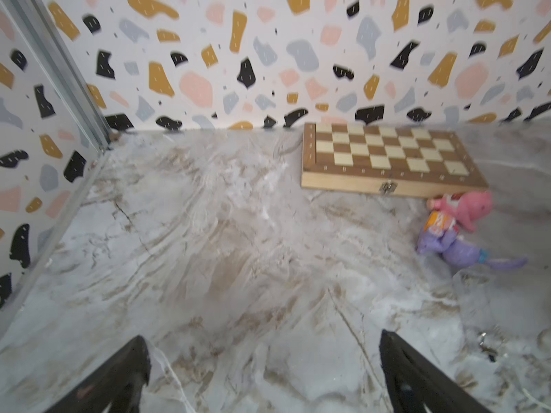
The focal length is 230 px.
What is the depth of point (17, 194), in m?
0.321
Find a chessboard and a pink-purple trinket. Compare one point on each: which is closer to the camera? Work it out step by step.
Chessboard: at (386, 154), depth ≈ 33.4 cm
Pink-purple trinket: at (451, 232), depth ≈ 24.8 cm
Compare the depths: 24.8 < 33.4
Closer to the camera: pink-purple trinket
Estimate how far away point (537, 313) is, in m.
0.232
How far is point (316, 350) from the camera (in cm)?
21.4
